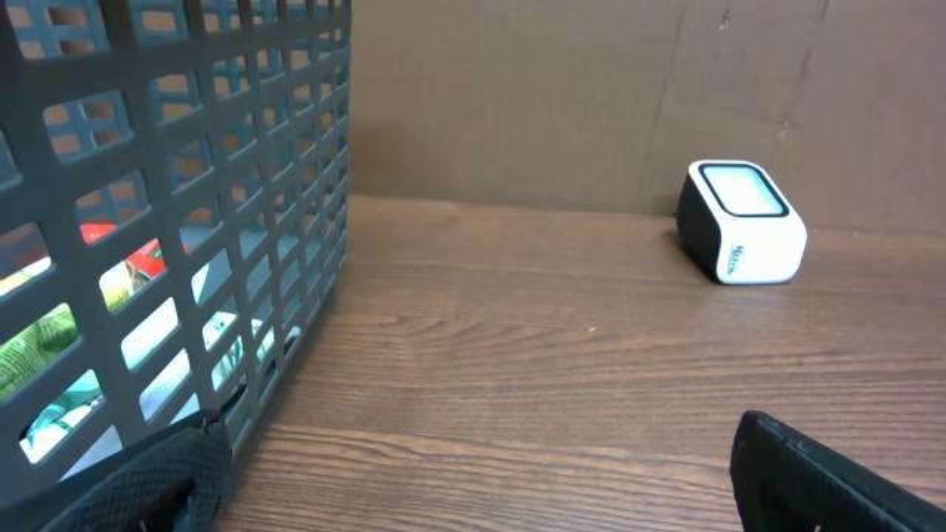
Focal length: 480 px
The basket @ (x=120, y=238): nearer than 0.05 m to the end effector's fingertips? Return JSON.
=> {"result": false}
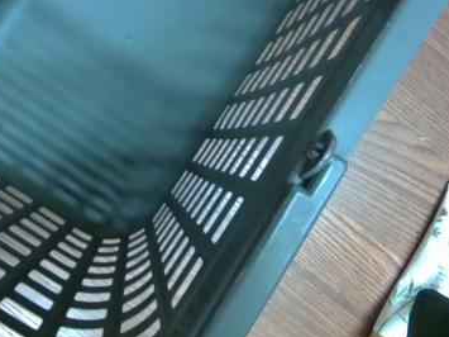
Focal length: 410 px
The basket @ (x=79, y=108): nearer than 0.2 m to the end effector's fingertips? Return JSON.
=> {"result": false}
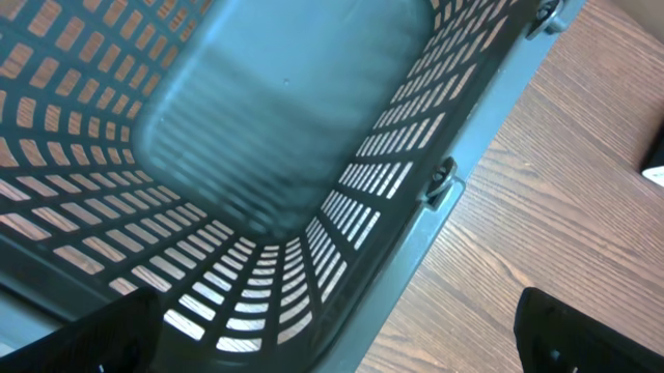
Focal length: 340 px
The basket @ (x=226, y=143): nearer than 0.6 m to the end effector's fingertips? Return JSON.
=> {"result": true}
